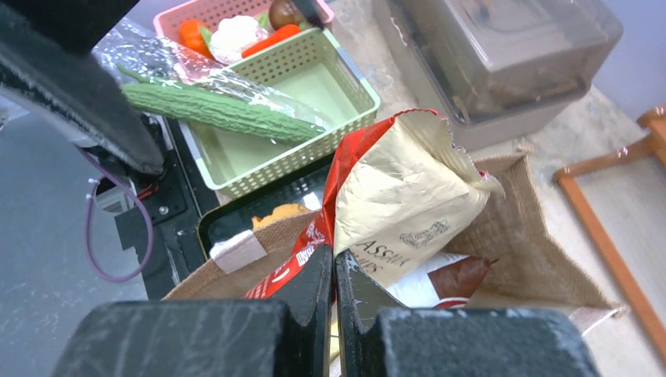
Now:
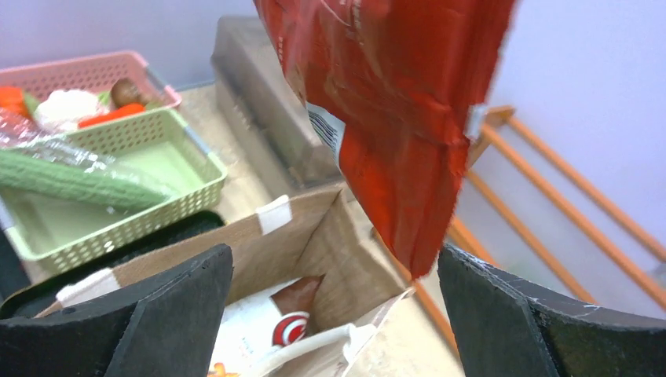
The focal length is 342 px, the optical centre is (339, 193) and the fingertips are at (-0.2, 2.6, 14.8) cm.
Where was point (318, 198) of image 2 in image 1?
[493, 162]
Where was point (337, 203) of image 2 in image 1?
[517, 169]
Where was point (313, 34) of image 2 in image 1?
out of view
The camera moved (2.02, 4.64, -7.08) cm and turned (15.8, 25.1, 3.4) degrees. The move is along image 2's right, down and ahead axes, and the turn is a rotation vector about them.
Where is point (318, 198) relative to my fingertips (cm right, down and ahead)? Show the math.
In image 1: (493, 162)
Lens distortion: small
Corrected for the turn = (493, 162) rotated by (-15.8, -25.1, -3.4) degrees = (335, 253)
Shift in y = 253 - 198 = 55 px
Pixels from centre = 253 - 193 = 60 px
Depth = (focal length * move down - pixels from centre * move ahead) / shift = (342 * 4.64 - 60 * (-7.08)) / 55 = (1586.88 - (-424.8)) / 55 = 2011.68 / 55 = 36.6 cm
Right of the camera = (x - centre x) * depth / focal length = (318 - 339) * 36.6 / 342 = -2.2 cm
Down from the camera = (y - centre y) * depth / focal length = (198 - 193) * 36.6 / 342 = 0.5 cm
Offset = (right, down, depth) - fingertips = (-2.2, 0.5, 36.6) - (-0.2, 2.6, 14.8) = (-2.0, -2.1, 21.8) cm
Would closing now pinch that exact spot? no
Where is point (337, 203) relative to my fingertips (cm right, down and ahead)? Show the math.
In image 1: (517, 169)
Lens distortion: small
Corrected for the turn = (517, 169) rotated by (-15.8, -25.1, -3.4) degrees = (355, 258)
Shift in y = 258 - 203 = 55 px
Pixels from centre = 258 - 193 = 65 px
Depth = (focal length * move down - pixels from centre * move ahead) / shift = (342 * 4.64 - 65 * (-7.08)) / 55 = (1586.88 - (-460.2)) / 55 = 2047.08 / 55 = 37.2 cm
Right of the camera = (x - centre x) * depth / focal length = (337 - 339) * 37.2 / 342 = -0.2 cm
Down from the camera = (y - centre y) * depth / focal length = (203 - 193) * 37.2 / 342 = 1.1 cm
Offset = (right, down, depth) - fingertips = (-0.2, 1.1, 37.2) - (-0.2, 2.6, 14.8) = (0.0, -1.5, 22.4) cm
Would closing now pinch that exact spot? no
